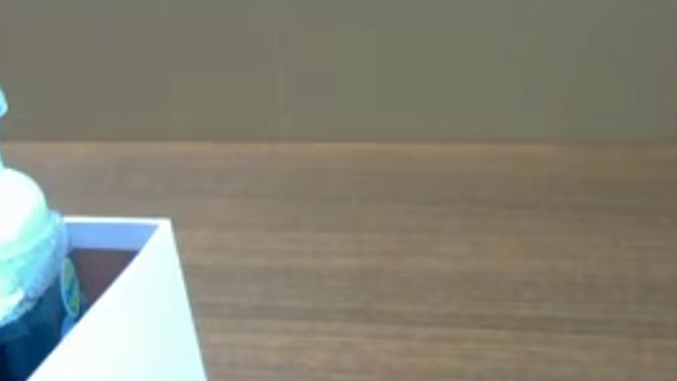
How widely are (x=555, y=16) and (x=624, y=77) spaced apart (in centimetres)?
6.9

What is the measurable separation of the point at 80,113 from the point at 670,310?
1.603 feet

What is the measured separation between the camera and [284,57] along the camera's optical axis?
639 millimetres

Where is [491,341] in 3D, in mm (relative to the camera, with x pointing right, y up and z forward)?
(79, -76, 417)

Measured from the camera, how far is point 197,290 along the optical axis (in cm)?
49.6

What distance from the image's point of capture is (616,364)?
0.39m

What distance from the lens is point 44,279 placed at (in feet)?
1.08

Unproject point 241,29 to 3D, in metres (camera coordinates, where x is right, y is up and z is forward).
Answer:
(-0.069, 0.120, 0.636)

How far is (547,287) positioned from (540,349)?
2.17 inches

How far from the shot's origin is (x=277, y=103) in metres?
0.66

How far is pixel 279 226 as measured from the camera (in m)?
0.55

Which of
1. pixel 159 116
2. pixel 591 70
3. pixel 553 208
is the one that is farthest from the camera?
pixel 159 116

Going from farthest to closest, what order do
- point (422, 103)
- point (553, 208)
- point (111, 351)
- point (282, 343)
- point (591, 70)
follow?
point (422, 103), point (591, 70), point (553, 208), point (282, 343), point (111, 351)

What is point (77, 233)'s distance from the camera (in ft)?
1.27

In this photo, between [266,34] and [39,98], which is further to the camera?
[39,98]

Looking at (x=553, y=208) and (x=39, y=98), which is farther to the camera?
(x=39, y=98)

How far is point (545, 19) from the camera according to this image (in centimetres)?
57.5

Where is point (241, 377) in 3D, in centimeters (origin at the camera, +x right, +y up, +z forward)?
(-4.4, -9.0, 42.1)

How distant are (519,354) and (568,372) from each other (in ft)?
0.09

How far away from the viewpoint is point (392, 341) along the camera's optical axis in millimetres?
429

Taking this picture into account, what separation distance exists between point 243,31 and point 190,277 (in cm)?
21.2

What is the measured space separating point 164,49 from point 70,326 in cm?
35.3
